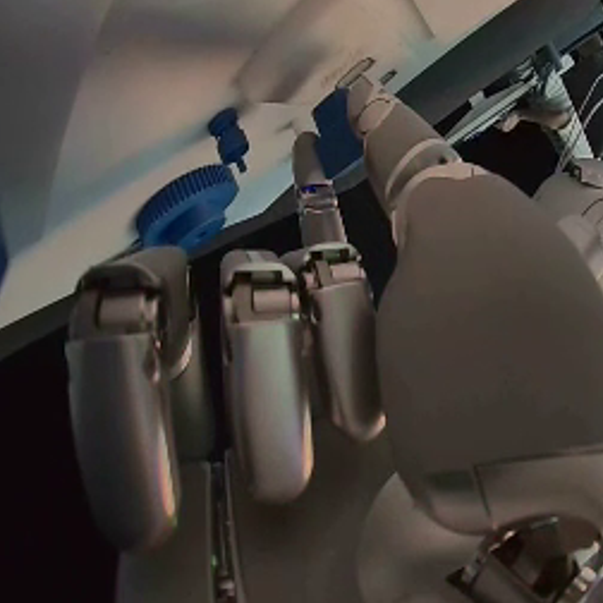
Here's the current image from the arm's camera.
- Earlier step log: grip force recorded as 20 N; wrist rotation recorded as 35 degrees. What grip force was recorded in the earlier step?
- 20 N
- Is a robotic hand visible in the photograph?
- Yes, a robotic hand is visible in the photograph.
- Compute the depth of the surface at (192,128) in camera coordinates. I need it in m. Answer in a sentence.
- From the lens, the surface at (192,128) is about 0.124 m away.
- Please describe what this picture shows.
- A grey robotic hand holds a small blue object between its thumb and a finger near a pale surface on which other blue parts, including a toothed wheel, are visible.
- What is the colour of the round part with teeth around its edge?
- Blue
